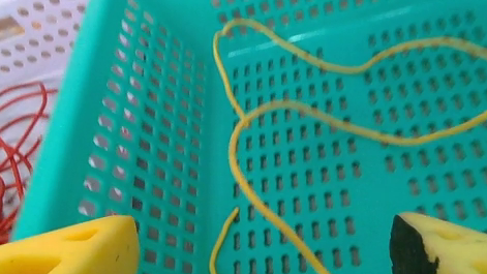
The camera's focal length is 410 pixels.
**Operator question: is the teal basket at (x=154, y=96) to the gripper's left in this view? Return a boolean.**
true

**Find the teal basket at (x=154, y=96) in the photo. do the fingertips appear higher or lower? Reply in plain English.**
In the photo, the fingertips appear lower than the teal basket at (x=154, y=96).

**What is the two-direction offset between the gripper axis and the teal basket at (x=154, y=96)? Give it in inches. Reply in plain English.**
Aligning the claw with the teal basket at (x=154, y=96) in the end effector's frame takes 2.3 in to the left and 1.4 in down.

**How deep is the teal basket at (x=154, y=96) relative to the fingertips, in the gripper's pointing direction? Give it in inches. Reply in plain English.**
The gripper's remaining advance to be level with the teal basket at (x=154, y=96) is 5.4 in.

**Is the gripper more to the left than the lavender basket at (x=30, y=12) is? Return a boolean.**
false

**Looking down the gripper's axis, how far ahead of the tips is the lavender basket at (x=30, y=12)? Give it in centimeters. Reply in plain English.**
The approach-axis offset between the TCP and the lavender basket at (x=30, y=12) is 24.6 cm.

